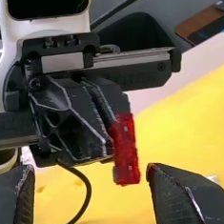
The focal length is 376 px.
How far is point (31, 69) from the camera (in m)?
0.17
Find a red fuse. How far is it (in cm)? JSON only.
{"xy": [124, 150], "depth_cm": 10.7}
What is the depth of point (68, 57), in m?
0.18
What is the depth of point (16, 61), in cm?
18.5
